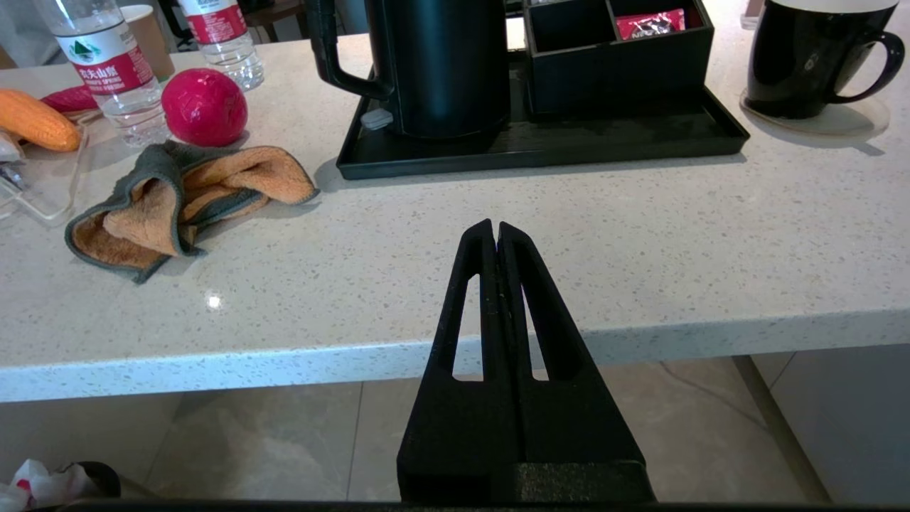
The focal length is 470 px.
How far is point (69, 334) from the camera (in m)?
0.325
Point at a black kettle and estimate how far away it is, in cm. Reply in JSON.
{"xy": [437, 84], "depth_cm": 42.2}
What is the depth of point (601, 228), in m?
0.352
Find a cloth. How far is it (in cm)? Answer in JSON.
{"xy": [194, 185], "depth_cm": 39.9}
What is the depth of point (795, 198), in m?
0.357
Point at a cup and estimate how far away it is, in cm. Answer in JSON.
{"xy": [816, 34], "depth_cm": 37.3}
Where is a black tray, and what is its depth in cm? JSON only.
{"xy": [680, 125], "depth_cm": 44.0}
